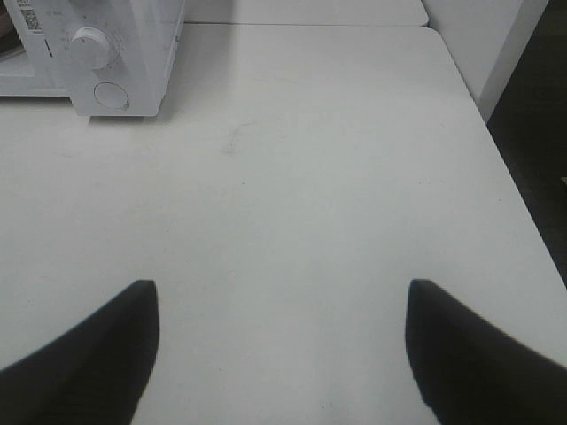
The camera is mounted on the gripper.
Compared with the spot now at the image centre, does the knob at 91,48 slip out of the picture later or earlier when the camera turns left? later
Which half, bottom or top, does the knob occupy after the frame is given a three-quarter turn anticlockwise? top
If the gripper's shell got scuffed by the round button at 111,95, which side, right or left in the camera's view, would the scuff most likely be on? left
